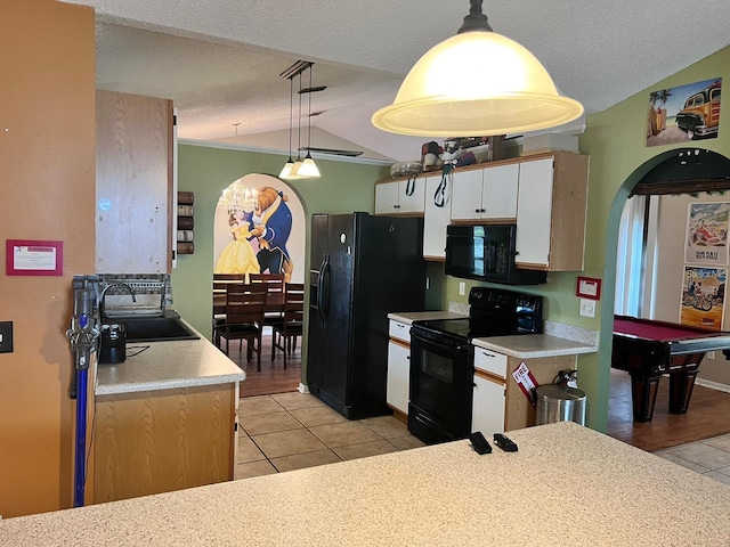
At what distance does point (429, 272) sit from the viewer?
16.5 ft

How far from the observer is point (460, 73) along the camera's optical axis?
1061mm

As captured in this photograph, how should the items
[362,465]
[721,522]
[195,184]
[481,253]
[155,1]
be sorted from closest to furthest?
[721,522], [362,465], [155,1], [481,253], [195,184]

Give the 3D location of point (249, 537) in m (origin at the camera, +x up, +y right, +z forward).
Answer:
(-0.54, -0.24, 1.14)

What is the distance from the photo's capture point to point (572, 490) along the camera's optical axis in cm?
141

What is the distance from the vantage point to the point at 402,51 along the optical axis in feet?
8.17

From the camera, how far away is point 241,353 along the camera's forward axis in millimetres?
6902

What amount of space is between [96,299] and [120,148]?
83 cm

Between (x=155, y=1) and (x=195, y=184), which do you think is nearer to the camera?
(x=155, y=1)

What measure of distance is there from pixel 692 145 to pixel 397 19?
1741mm

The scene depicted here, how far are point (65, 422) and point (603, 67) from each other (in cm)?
299

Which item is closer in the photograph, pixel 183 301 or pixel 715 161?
pixel 715 161

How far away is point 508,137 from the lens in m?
3.99

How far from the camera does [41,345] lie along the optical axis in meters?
2.03

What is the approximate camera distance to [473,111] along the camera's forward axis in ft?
4.57

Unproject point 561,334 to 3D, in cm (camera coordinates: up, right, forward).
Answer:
(-41, 133, 375)

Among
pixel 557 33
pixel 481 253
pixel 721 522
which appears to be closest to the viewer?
pixel 721 522

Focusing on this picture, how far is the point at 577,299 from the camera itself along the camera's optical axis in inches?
143

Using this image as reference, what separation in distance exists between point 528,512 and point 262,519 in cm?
61

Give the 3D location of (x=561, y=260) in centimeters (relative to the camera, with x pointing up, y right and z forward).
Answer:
(8, 123, 346)

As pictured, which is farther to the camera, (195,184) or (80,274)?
(195,184)

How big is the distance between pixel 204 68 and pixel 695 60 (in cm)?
268

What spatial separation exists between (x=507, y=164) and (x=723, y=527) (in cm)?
280
